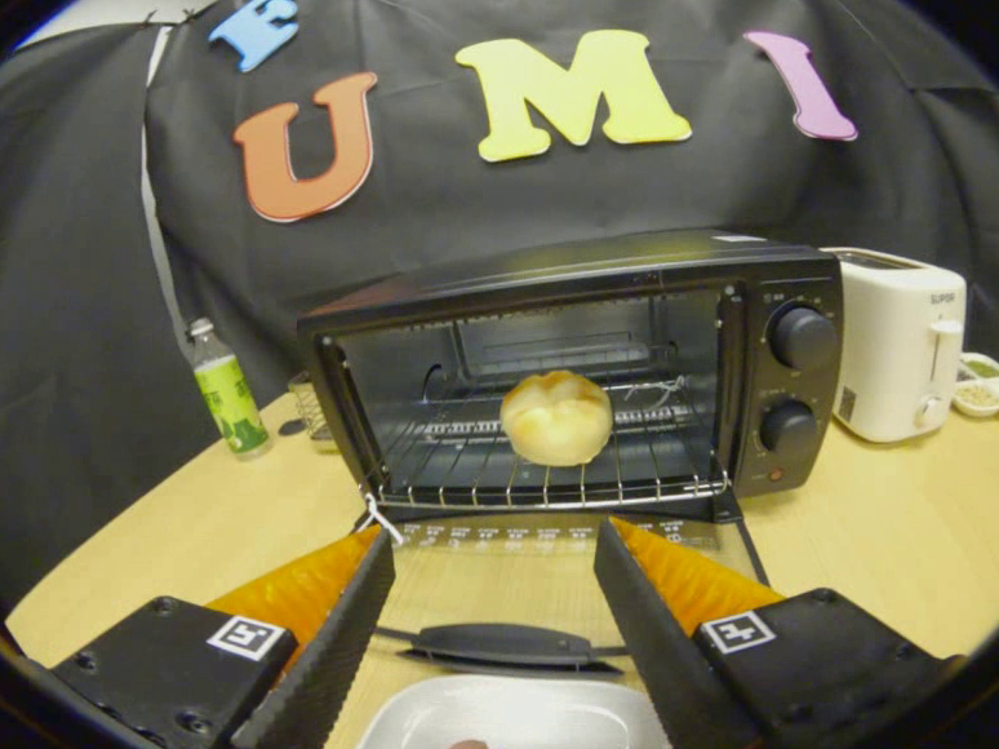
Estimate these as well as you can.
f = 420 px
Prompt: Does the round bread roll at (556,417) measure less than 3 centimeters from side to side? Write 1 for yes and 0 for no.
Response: 0

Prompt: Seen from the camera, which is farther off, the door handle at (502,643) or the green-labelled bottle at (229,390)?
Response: The green-labelled bottle.

